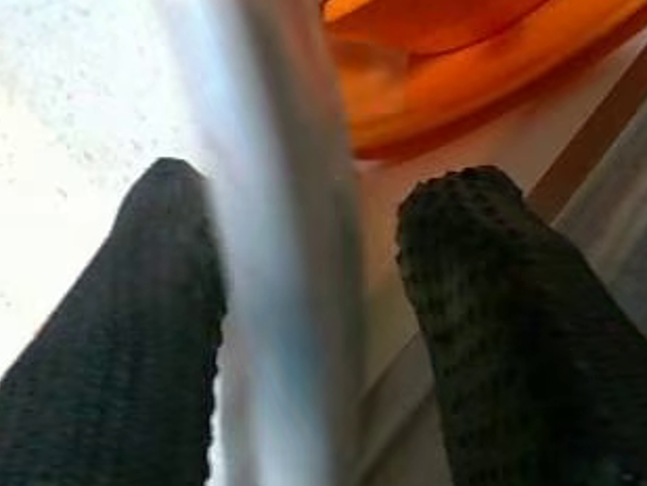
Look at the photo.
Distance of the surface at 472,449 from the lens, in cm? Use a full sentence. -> The surface at 472,449 sits 7.5 cm from the camera.
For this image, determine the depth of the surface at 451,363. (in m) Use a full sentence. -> The depth of the surface at 451,363 is 0.080 m.
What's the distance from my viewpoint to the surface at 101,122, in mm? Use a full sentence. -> The estimated depth of the surface at 101,122 from the camera is 123 mm.
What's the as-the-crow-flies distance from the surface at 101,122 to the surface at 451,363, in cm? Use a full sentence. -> The segment joining the surface at 101,122 and the surface at 451,363 has a length of 6.8 cm.
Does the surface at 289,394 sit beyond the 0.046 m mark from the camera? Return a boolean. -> true
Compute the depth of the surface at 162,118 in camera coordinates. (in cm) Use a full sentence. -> The surface at 162,118 sits 11.7 cm from the camera.
